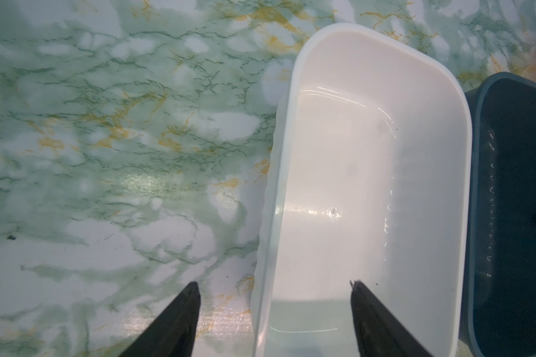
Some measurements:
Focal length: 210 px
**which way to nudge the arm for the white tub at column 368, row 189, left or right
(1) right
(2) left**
1

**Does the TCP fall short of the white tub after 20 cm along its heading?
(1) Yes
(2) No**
2

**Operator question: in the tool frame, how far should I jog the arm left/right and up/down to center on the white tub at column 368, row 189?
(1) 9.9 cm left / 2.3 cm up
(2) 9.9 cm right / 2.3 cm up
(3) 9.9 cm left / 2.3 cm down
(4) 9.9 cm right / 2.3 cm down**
4

